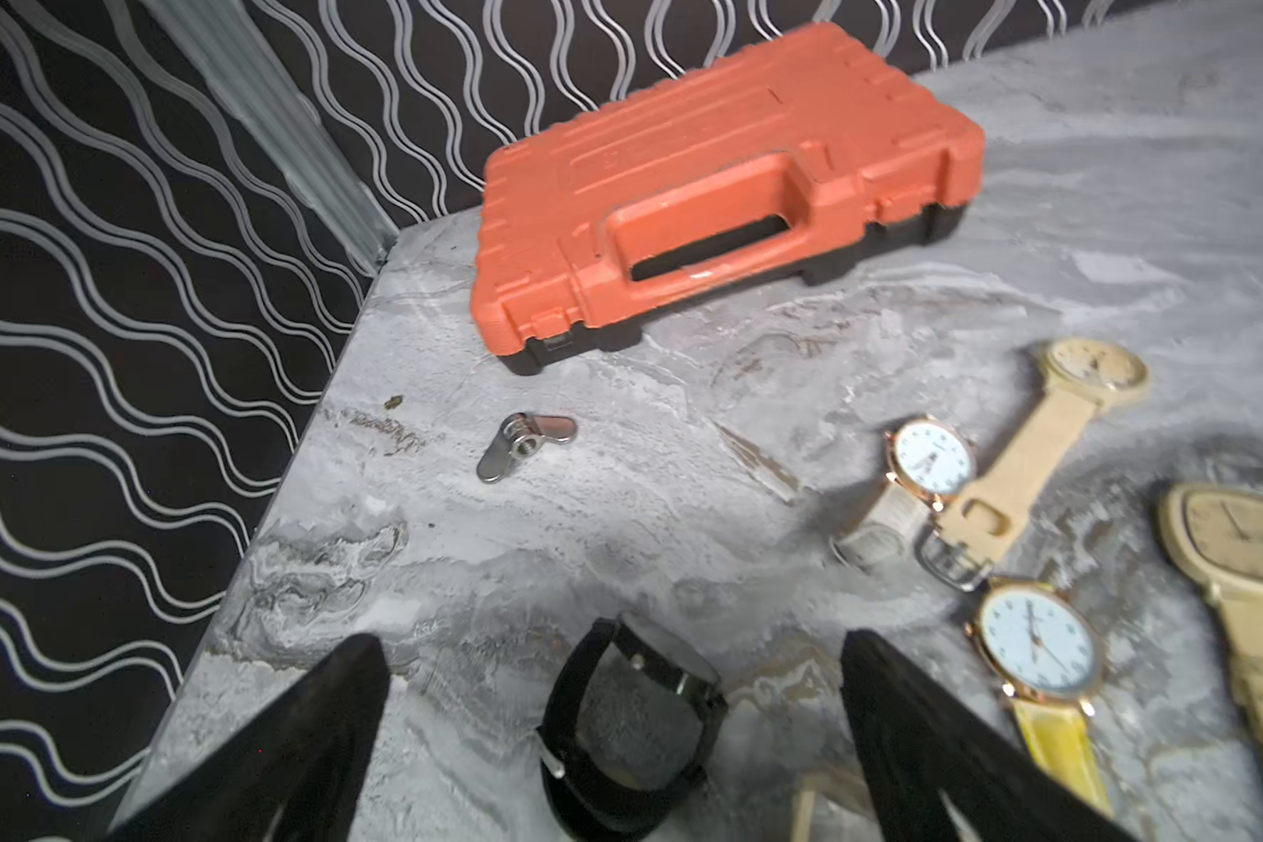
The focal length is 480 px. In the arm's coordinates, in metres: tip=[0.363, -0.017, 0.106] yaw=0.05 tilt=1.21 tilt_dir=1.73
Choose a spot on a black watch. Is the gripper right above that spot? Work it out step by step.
Black watch: pixel (628, 733)
Going straight down, the gripper lands at: (698, 739)
Offset right in the picture ≈ -0.025 m
Offset up in the picture ≈ 0.003 m
Picture right, in the arm's axes = (cos(yaw), sin(yaw)) = (cos(0.05), sin(0.05)) = (0.999, 0.050)
Picture up, in the arm's axes = (-sin(yaw), cos(yaw)) = (-0.050, 0.999)
Move = offset right × picture right + offset up × picture up = -0.025 × (0.999, 0.050) + 0.003 × (-0.050, 0.999) = (-0.025, 0.002) m
New position = tip + move = (0.363, -0.017) + (-0.025, 0.002) = (0.338, -0.015) m
Distance to move = √((-0.025)² + 0.002²) = 0.025 m
Lined up (within 0.02 m)? 0.025 ≥ 0.02, so no
